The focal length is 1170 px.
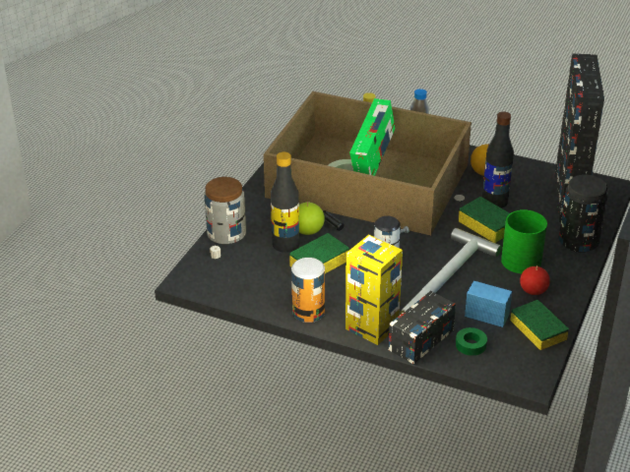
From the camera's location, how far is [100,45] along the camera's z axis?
4824 mm

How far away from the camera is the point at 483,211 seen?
8.507 feet

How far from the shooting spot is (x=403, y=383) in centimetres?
324.5

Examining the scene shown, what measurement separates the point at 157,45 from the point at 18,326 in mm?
1749

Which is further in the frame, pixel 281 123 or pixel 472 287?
pixel 281 123

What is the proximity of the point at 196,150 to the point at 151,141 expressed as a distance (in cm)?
18.2

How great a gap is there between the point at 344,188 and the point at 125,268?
49.64 inches

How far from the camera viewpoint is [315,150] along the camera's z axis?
285.4cm

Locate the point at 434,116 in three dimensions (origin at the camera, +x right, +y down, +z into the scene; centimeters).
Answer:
(28.2, -28.2, 275.6)

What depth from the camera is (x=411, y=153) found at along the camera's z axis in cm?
283.9

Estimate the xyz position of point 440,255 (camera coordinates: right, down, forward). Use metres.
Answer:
(0.272, 0.042, 2.530)

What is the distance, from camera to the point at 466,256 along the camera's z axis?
2494 millimetres

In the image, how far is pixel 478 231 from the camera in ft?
8.477

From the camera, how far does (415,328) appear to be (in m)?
2.236

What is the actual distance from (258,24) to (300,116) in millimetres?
2278

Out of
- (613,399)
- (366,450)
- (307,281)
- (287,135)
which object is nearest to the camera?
(307,281)

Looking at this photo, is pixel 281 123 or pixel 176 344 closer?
pixel 176 344
